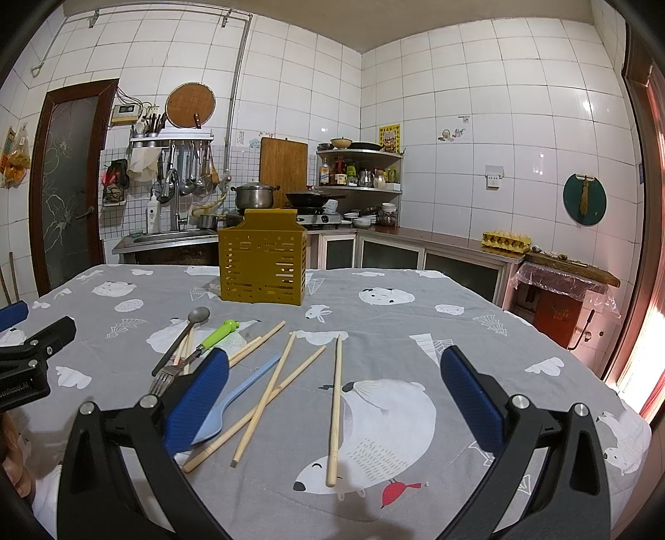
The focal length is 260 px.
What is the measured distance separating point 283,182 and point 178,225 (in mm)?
895

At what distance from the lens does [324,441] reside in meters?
0.173

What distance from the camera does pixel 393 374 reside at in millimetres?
263

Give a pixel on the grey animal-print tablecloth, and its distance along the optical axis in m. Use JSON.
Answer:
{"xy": [416, 332], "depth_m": 0.357}

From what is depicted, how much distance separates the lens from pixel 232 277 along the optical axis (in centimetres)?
43.1

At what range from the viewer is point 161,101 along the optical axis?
114.5 cm

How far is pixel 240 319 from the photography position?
0.374 meters

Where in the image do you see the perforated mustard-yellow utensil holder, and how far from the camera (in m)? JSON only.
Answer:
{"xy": [263, 263], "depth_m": 0.423}

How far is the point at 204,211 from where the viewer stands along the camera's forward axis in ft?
5.093

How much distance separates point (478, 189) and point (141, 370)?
1993 mm

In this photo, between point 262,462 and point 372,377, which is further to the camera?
point 372,377

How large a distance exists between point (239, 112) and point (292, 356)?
1916mm

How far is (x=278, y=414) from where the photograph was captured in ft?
0.655

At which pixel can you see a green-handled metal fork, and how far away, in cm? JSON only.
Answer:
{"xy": [191, 353], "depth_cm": 26.8}

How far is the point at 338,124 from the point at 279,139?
67.3 cm

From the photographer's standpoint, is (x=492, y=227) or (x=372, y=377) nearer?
(x=372, y=377)

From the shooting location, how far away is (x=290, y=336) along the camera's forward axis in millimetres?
339

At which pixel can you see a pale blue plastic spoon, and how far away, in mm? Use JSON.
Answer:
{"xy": [231, 397], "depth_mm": 208}

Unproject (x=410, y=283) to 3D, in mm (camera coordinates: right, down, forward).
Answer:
(180, 25, 581)

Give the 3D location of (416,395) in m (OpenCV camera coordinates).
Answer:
(0.083, 0.123, 0.227)

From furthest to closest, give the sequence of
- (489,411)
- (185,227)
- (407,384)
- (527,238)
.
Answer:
(185,227)
(527,238)
(407,384)
(489,411)
